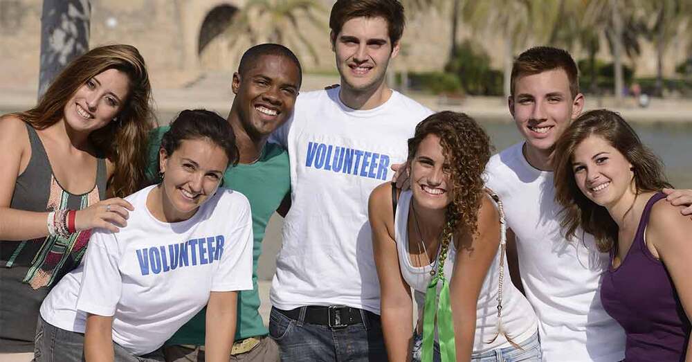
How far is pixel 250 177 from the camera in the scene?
3496 millimetres

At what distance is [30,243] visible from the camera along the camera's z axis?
3.40 m

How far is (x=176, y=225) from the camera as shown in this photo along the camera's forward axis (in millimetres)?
3096

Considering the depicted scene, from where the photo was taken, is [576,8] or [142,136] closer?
[142,136]

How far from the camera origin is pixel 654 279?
2924mm

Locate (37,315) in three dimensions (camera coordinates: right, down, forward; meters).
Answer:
(-1.37, 0.60, 3.49)

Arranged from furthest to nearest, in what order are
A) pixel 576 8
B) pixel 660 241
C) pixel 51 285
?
pixel 576 8 → pixel 51 285 → pixel 660 241

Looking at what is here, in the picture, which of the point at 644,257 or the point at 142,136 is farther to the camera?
the point at 142,136

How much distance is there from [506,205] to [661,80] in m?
34.4

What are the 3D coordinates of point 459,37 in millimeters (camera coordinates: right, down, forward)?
(6258, -7961, 43375)

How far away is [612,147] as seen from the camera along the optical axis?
3.08 m

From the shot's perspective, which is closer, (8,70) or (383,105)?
(383,105)

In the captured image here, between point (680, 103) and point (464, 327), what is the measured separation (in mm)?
30438

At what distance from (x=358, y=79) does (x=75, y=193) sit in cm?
133

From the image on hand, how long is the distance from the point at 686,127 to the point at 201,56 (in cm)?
2668

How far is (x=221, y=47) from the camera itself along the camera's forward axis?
1652 inches

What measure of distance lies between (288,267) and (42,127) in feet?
4.04

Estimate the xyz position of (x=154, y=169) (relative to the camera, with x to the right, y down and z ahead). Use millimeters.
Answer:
(-877, -51, 3596)

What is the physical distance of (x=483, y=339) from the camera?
3172 millimetres

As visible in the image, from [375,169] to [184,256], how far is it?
3.03 feet

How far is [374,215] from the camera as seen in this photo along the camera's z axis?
320 cm

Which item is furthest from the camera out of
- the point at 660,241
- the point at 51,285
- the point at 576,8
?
the point at 576,8

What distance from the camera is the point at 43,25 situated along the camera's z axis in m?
5.11
